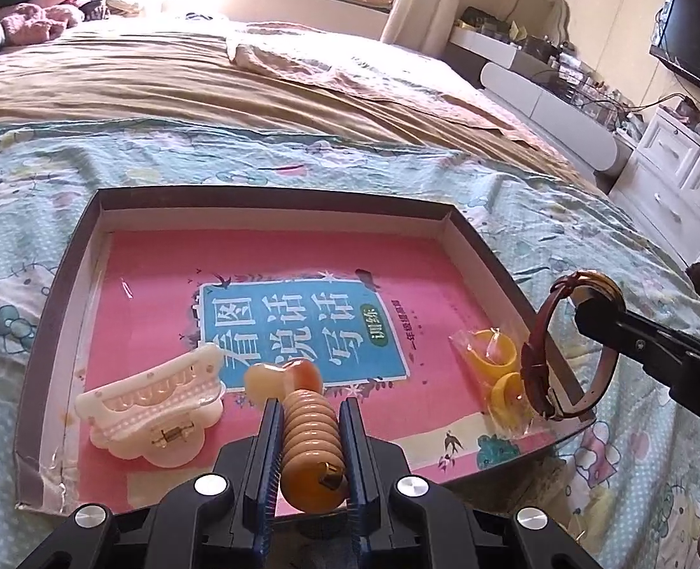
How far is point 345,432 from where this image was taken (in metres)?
0.097

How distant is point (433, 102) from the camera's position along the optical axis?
822mm

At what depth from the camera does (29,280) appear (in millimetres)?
197

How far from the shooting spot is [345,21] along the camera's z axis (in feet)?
7.561

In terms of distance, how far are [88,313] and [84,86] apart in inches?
21.77

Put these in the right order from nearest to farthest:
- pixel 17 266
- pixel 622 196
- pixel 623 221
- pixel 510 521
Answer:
pixel 510 521, pixel 17 266, pixel 623 221, pixel 622 196

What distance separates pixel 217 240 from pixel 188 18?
224.8cm

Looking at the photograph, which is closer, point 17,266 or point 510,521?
point 510,521

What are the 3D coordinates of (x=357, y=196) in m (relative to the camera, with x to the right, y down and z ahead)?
(0.007, -0.072, 0.317)

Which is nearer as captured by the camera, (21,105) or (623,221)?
(21,105)

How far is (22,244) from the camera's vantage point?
0.221m

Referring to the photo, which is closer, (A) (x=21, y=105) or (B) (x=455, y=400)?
(B) (x=455, y=400)

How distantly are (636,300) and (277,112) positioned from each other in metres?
0.559

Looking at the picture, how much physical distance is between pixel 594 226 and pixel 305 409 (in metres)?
0.629

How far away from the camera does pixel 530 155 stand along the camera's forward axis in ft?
2.458

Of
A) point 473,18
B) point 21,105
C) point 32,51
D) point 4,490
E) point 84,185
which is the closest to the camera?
point 4,490

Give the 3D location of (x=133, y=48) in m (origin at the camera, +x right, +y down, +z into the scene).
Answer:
(-0.525, -0.620, 0.755)

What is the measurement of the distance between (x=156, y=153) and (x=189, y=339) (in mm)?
264

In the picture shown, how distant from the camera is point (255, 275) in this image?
0.866 ft

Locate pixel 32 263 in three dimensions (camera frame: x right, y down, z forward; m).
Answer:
(-0.221, -0.021, 0.210)

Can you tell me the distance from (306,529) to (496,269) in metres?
0.237

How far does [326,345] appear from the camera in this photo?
233 mm

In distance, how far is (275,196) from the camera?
11.53 inches
